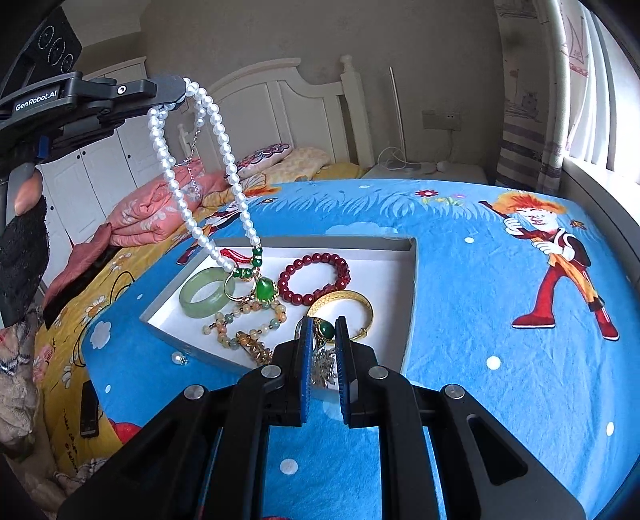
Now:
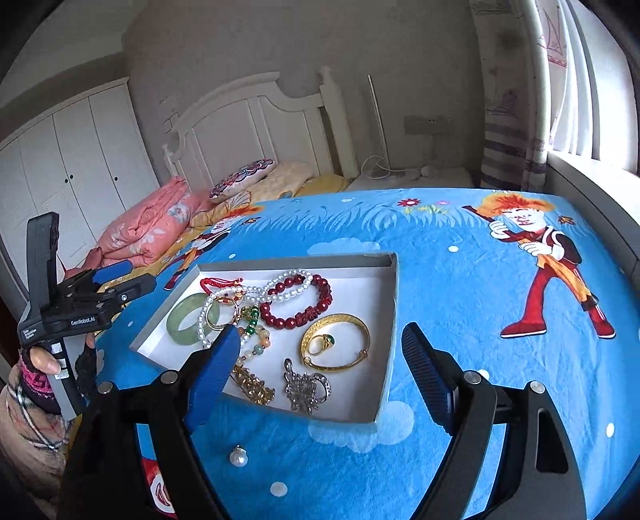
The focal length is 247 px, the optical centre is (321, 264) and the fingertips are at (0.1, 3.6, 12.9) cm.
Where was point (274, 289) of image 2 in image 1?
[292, 265]
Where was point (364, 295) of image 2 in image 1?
[382, 275]
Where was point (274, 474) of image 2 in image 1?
[285, 450]
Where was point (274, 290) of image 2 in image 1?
[292, 266]
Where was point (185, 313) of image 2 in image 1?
[199, 286]
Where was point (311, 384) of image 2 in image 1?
[329, 359]
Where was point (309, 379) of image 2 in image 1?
[327, 354]
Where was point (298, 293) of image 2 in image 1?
[316, 271]
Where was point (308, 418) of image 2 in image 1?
[323, 394]
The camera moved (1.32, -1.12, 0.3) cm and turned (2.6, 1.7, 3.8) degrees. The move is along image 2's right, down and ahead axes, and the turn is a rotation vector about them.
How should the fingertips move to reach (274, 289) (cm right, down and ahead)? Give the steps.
Same point in image 1: (292, 265)
Lens distortion: too large to triangulate
Depth by eye ~ 28.2 cm
Right of the camera = (x - centre x) * depth / focal length = (274 - 321) * 28.2 / 247 = -5.4 cm
Down from the camera = (y - centre y) * depth / focal length = (289 - 264) * 28.2 / 247 = 2.9 cm
Offset = (right, down, depth) - fingertips = (-5.4, 2.9, 28.2) - (0.1, 3.6, 12.9) = (-5.5, -0.7, 15.3) cm
If I closed now, would that point be between the fingertips? no
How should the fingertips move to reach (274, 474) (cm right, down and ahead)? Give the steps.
Same point in image 1: (285, 450)
Lens distortion: too large to triangulate
Depth by eye ~ 12.6 cm
Right of the camera ~ -3.4 cm
Down from the camera ~ 14.9 cm
Offset = (right, down, depth) - fingertips = (-3.4, 14.9, 12.6) - (0.1, 3.6, 12.9) = (-3.5, 11.3, -0.3) cm
If I closed now, would that point be between the fingertips? no
